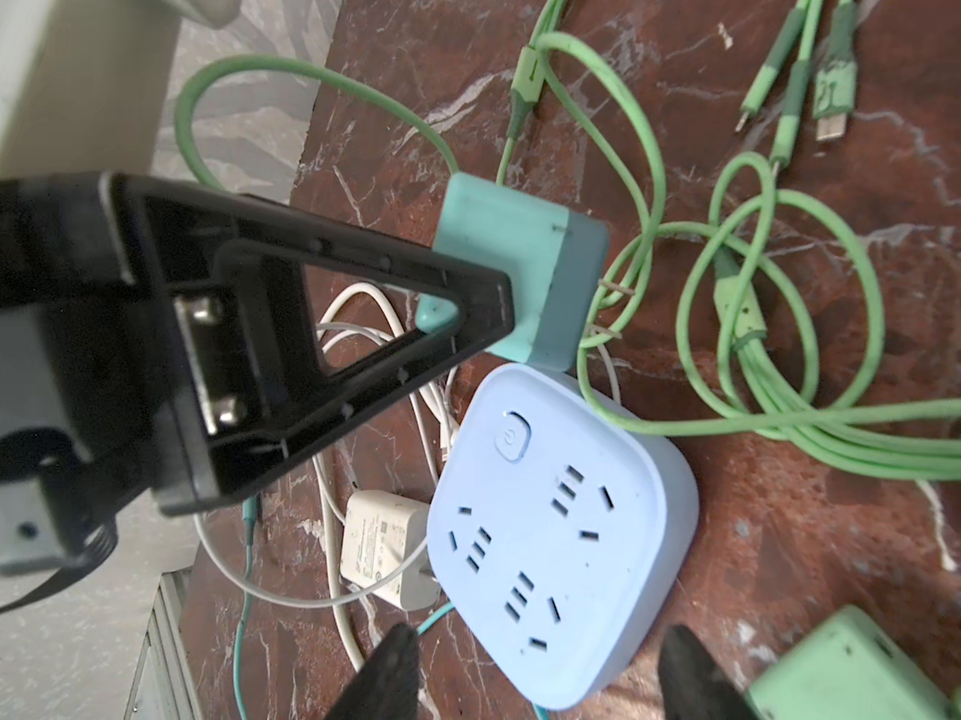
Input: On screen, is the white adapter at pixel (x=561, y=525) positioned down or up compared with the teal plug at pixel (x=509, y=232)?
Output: down
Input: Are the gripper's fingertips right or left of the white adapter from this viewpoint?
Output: left
